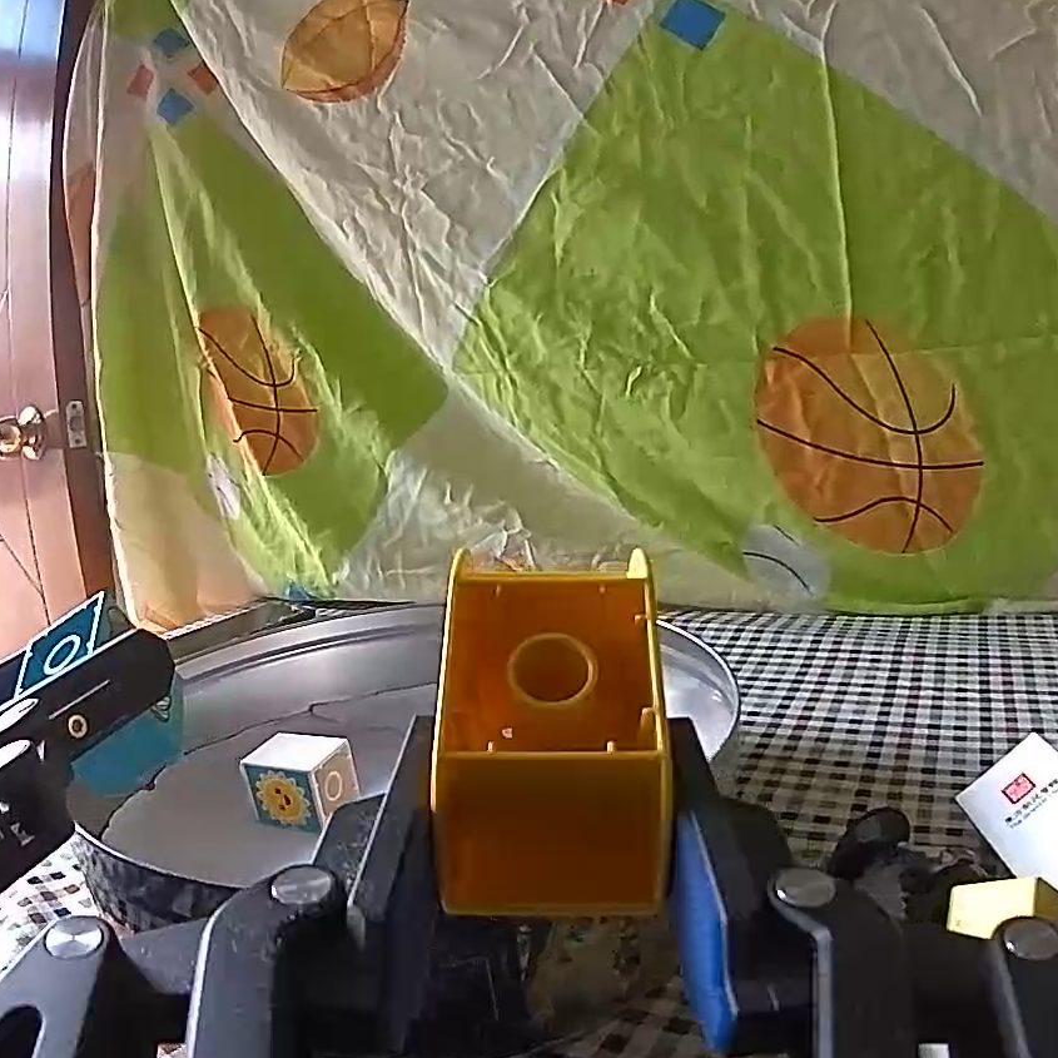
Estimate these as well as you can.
<question>The white box at (1051, 824): which way does the yellow block at (550, 805) have to move to get there, right or left?</question>
<answer>Right</answer>
<question>From the viewpoint of the camera, is the tin at (700, 680) to the right or left of the white box at (1051, 824)?</question>
<answer>Left</answer>
<question>I need to know whether the yellow block at (550, 805) is narrow enough for fingers that open to 1cm. Is it? Return a boolean.</question>
<answer>False</answer>
<question>If a person carried the white box at (1051, 824) to the tin at (700, 680), would they be moving it farther from the camera or closer to the camera?</question>
<answer>Farther</answer>
<question>To be at the white box at (1051, 824), must the yellow block at (550, 805) go farther from the camera or closer to it?</question>
<answer>Farther</answer>
